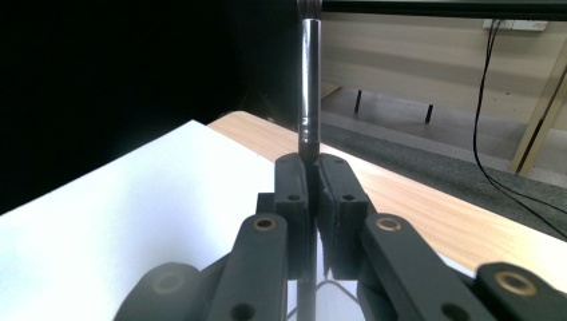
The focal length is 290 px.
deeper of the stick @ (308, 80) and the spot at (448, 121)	spot at (448, 121)
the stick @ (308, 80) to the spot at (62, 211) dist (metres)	0.43
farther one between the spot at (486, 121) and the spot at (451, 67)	spot at (486, 121)
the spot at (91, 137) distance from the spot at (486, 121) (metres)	1.82
